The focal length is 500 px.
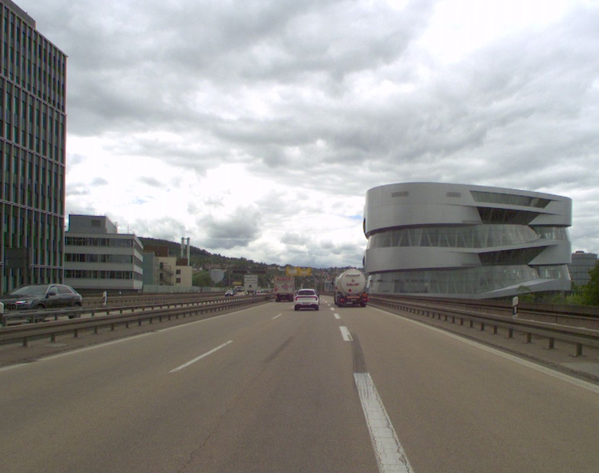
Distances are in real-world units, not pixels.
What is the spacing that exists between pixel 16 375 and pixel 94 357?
2548 millimetres

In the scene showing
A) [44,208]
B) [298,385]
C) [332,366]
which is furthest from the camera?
[44,208]

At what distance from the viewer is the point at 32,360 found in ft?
37.6

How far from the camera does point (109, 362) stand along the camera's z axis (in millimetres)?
10940

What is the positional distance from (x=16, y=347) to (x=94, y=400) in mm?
7107

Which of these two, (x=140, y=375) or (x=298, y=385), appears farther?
(x=140, y=375)

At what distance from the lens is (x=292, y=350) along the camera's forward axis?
12.5m

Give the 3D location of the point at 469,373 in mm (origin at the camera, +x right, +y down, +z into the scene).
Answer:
(3053, 2443, 8589)

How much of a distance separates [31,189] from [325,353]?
3038 inches

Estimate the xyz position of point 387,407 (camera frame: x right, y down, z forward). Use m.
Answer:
(1.15, 2.21, 6.25)

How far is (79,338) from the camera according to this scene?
15588mm

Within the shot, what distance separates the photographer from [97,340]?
599 inches

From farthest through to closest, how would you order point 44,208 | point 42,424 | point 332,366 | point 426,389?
1. point 44,208
2. point 332,366
3. point 426,389
4. point 42,424

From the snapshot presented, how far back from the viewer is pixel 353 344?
1391cm

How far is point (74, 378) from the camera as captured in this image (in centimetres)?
894

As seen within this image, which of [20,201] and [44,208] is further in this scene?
[44,208]

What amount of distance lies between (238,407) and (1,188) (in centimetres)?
7579

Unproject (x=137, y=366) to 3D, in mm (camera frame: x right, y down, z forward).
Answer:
(-3390, 2713, 10326)

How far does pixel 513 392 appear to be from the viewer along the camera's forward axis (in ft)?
22.9

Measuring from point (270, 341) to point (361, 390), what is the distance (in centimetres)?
795

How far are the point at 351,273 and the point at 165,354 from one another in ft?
105

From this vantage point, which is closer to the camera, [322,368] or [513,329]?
[322,368]

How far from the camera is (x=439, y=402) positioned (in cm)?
645
